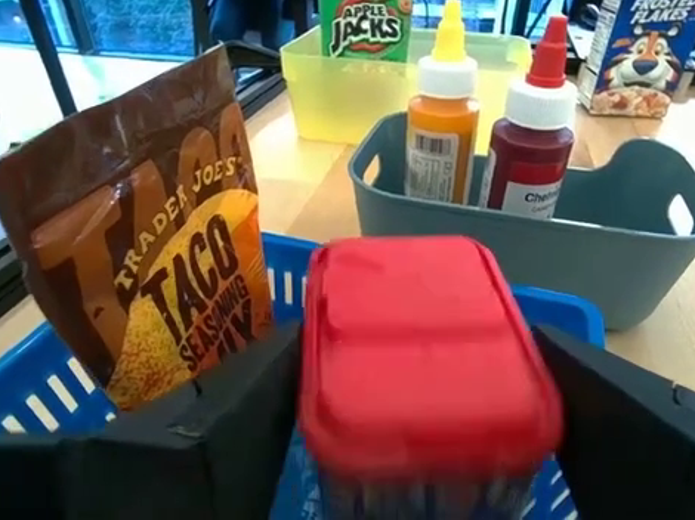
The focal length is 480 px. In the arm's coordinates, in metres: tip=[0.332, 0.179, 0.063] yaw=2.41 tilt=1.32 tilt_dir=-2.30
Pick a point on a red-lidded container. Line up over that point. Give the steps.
Red-lidded container: pixel (428, 370)
Spot straight below the gripper: (413, 342)
Error right in the picture ≈ 0.000 m
Error up in the picture ≈ -0.022 m
Picture right, in the arm's axes = (cos(yaw), sin(yaw)) = (cos(2.41), sin(2.41)) = (-0.744, 0.668)
Picture up, in the arm's axes = (-sin(yaw), cos(yaw)) = (-0.668, -0.744)
Move = error right × picture right + error up × picture up = 0.000 × (-0.744, 0.668) + (-0.022) × (-0.668, -0.744) = (0.015, 0.016) m
New position = tip + move = (0.332, 0.179) + (0.015, 0.016) = (0.347, 0.195) m
Length of the move = √(0.015² + 0.016²) = 0.022 m
Lined up before the move (within 0.02 m)? 0.022 ≥ 0.02, so no
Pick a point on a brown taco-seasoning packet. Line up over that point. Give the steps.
Brown taco-seasoning packet: pixel (144, 271)
Spot straight below the gripper: (413, 342)
Error right in the picture ≈ -0.058 m
Error up in the picture ≈ 0.002 m
Picture right, in the arm's axes = (cos(yaw), sin(yaw)) = (cos(2.41), sin(2.41)) = (-0.744, 0.668)
Picture up, in the arm's axes = (-sin(yaw), cos(yaw)) = (-0.668, -0.744)
Move = error right × picture right + error up × picture up = -0.058 × (-0.744, 0.668) + 0.002 × (-0.668, -0.744) = (0.042, -0.040) m
New position = tip + move = (0.332, 0.179) + (0.042, -0.040) = (0.374, 0.139) m
Length of the move = √(0.042² + (-0.040)²) = 0.058 m
Lined up before the move (within 0.02 m)? 0.058 ≥ 0.02, so no
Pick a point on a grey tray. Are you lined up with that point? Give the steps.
Grey tray: pixel (632, 210)
Spot straight below the gripper: (413, 342)
Error right in the picture ≈ 0.131 m
Error up in the picture ≈ 0.149 m
Picture right, in the arm's axes = (cos(yaw), sin(yaw)) = (cos(2.41), sin(2.41)) = (-0.744, 0.668)
Picture up, in the arm's axes = (-sin(yaw), cos(yaw)) = (-0.668, -0.744)
Move = error right × picture right + error up × picture up = 0.131 × (-0.744, 0.668) + 0.149 × (-0.668, -0.744) = (-0.197, -0.023) m
New position = tip + move = (0.332, 0.179) + (-0.197, -0.023) = (0.135, 0.156) m
Length of the move = √((-0.197)² + (-0.023)²) = 0.198 m
Lined up (within 0.02 m)? 0.198 ≥ 0.02, so no
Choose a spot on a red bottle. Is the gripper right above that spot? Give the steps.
Red bottle: pixel (534, 129)
Spot straight below the gripper: (413, 342)
Error right in the picture ≈ 0.056 m
Error up in the picture ≈ 0.111 m
Picture right, in the arm's axes = (cos(yaw), sin(yaw)) = (cos(2.41), sin(2.41)) = (-0.744, 0.668)
Picture up, in the arm's axes = (-sin(yaw), cos(yaw)) = (-0.668, -0.744)
Move = error right × picture right + error up × picture up = 0.056 × (-0.744, 0.668) + 0.111 × (-0.668, -0.744) = (-0.116, -0.045) m
New position = tip + move = (0.332, 0.179) + (-0.116, -0.045) = (0.216, 0.134) m
Length of the move = √((-0.116)² + (-0.045)²) = 0.124 m
Lined up (within 0.02 m)? 0.124 ≥ 0.02, so no
